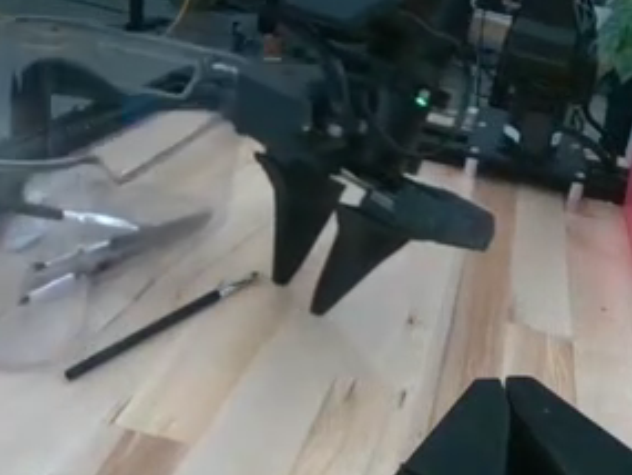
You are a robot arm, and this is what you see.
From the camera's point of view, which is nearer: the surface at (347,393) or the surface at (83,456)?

The surface at (83,456).

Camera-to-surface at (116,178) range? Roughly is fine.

0.39 m.

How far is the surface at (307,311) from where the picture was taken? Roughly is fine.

0.46 m.

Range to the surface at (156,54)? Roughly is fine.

0.68 m.

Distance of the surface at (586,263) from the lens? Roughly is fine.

0.58 m.

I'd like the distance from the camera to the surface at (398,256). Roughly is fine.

0.54 m.

